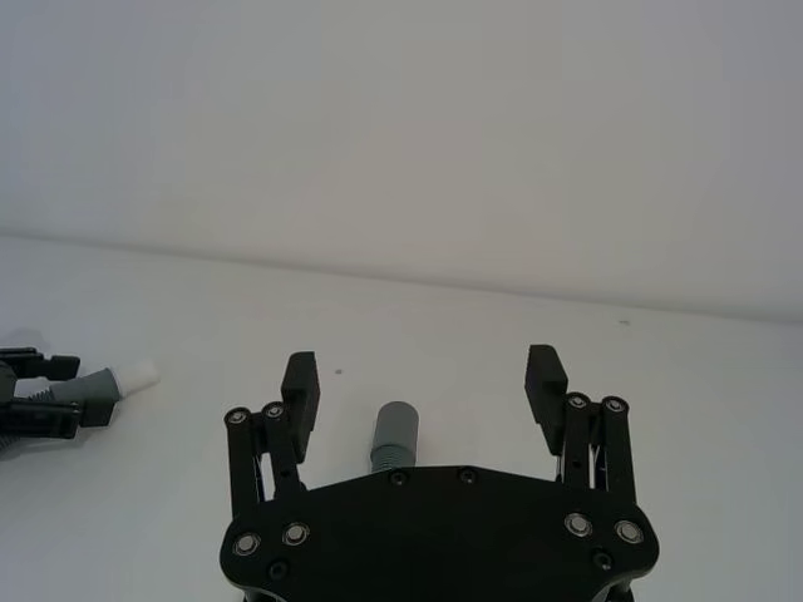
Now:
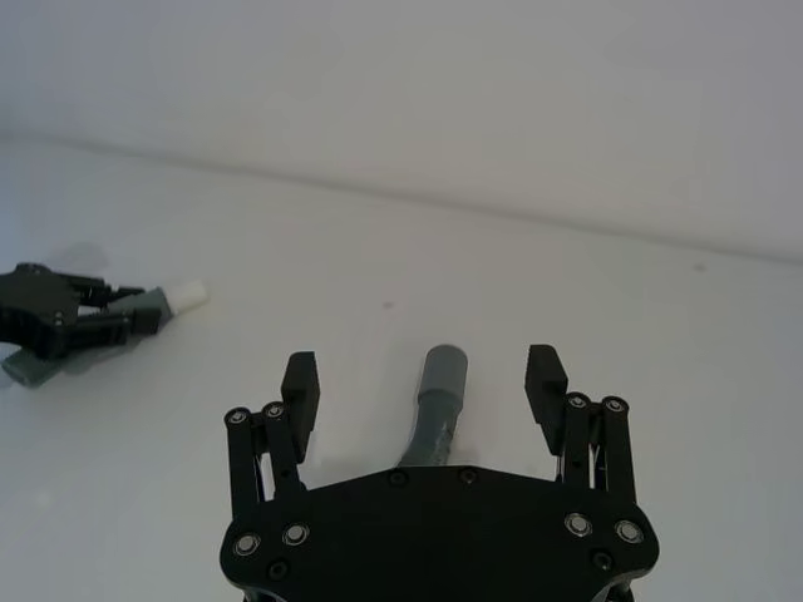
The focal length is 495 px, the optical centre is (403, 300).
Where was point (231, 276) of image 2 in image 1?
[181, 354]
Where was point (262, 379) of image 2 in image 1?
[214, 454]
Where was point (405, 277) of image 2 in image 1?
[354, 346]
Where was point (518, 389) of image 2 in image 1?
[467, 444]
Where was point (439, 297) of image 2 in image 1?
[387, 363]
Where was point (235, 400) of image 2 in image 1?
[186, 478]
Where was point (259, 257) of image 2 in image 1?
[209, 335]
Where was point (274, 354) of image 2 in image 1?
hidden
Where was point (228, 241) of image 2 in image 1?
[179, 321]
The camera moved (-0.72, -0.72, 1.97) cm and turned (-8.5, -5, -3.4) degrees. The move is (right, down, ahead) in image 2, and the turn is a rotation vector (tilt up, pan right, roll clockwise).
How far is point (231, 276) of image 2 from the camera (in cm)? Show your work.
Same point in image 1: (181, 354)
Lens distortion: small
With the camera's turn undone = (181, 354) rotated by (8.5, 5, 3.4) degrees = (231, 268)
Disparity in y = 268 - 276 = -8 px, too small to triangulate
Estimated depth ≈ 41.6 cm
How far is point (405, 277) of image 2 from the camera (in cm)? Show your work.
Same point in image 1: (354, 346)
Lens distortion: small
With the camera's turn undone = (354, 346) rotated by (8.5, 5, 3.4) degrees = (397, 271)
Disparity in x = 397 - 405 = -8 px, too small to triangulate
Estimated depth ≈ 41.7 cm
